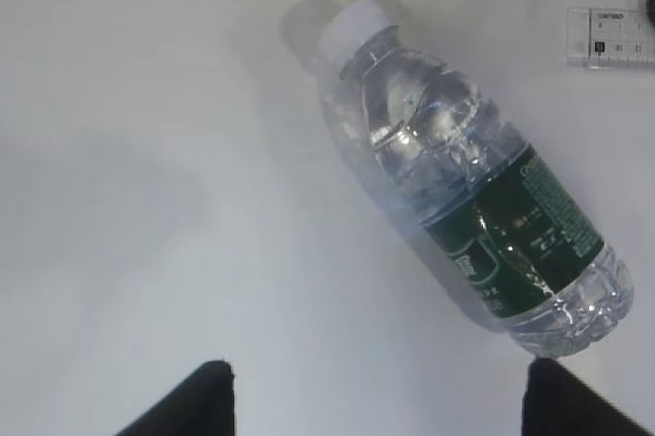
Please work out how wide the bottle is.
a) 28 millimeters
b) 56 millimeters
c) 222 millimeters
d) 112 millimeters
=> b
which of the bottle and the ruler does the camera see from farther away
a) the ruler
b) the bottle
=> a
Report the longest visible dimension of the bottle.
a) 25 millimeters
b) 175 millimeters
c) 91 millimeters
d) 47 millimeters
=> b
